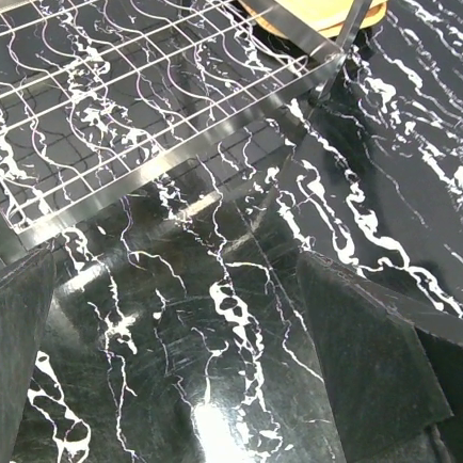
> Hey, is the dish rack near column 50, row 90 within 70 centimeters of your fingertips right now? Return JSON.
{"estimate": true}
